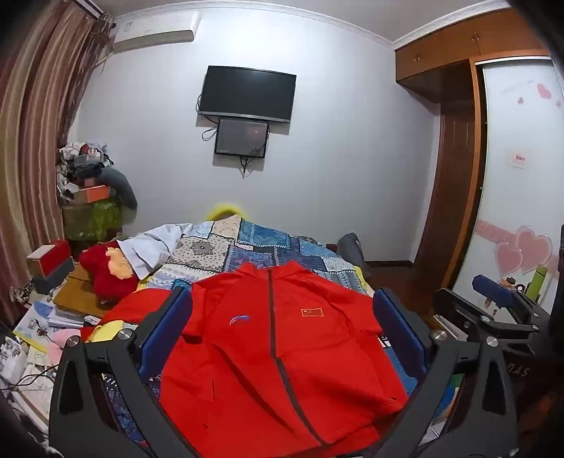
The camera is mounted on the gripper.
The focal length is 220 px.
| the surface at [163, 171] observed depth (centimetres) | 159 |
| the surface at [420, 125] observed depth (centimetres) | 187 |
| the surface at [411, 121] observed depth (centimetres) | 184 |
